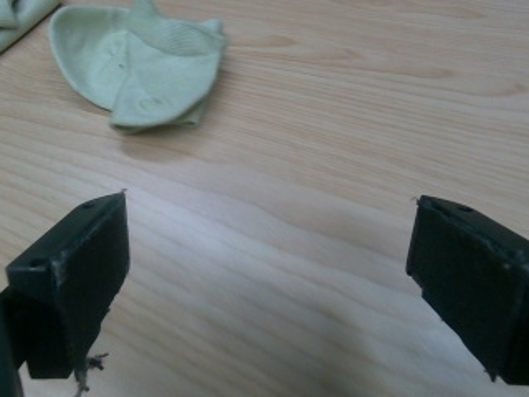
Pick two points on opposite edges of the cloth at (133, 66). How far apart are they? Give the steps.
True size ≈ 8.4 cm
Opposite edges: (63, 73), (221, 58)
Apparent size = √((221 − 63)² + (73 − 58)²) = 159 px
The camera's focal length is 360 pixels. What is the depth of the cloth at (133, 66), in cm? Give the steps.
Depth = focal length × true size ÷ apparent size = 360 × 8.4 ÷ 159 = 19.0 cm
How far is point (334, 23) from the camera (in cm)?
21.7
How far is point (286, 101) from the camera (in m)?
0.183
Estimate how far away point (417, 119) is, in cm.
17.2
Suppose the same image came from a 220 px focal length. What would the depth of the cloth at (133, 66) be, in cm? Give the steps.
Depth = focal length × true size ÷ apparent size = 220 × 8.4 ÷ 159 = 11.6 cm
